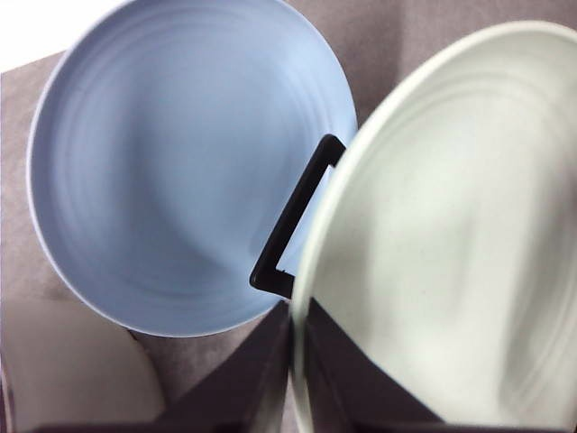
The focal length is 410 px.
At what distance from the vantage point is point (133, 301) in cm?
23.2

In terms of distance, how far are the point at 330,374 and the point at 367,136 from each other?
62mm

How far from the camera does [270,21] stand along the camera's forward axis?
0.756 ft

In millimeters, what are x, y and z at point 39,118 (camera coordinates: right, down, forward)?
(-111, -42, 178)

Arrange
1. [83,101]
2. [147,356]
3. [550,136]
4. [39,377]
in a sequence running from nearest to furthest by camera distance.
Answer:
[550,136] → [83,101] → [39,377] → [147,356]

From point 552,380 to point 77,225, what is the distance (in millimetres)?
236

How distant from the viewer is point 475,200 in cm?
16.7

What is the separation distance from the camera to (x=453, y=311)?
0.171 m

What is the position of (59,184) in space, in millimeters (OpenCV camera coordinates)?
(-114, -15, 197)

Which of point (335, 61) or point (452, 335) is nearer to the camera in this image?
point (452, 335)

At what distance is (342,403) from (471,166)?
4.75 inches

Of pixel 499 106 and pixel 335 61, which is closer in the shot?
pixel 499 106

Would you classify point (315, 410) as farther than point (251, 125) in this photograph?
No

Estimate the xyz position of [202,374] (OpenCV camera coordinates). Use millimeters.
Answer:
(-76, 128, 329)

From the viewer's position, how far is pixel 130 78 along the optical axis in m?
0.209

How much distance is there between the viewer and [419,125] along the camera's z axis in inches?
5.52

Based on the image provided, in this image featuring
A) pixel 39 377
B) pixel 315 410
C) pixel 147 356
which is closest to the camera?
pixel 315 410

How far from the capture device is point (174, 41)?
8.48 inches

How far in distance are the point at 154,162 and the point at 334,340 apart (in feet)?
0.563

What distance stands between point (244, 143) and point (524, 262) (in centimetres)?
16.9

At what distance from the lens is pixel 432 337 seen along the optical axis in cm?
16.7

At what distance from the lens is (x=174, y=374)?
1.117ft

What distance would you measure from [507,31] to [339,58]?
0.773 ft
